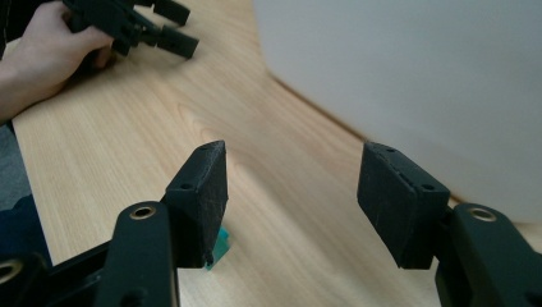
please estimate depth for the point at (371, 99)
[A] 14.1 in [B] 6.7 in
[B] 6.7 in
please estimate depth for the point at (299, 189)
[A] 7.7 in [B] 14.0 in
[A] 7.7 in
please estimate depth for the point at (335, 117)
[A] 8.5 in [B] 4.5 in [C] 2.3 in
[A] 8.5 in
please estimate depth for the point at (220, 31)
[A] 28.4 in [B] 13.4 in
[B] 13.4 in
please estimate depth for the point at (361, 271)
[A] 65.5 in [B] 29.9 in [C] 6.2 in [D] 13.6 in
[C] 6.2 in
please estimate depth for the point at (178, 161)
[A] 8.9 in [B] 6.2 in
[A] 8.9 in
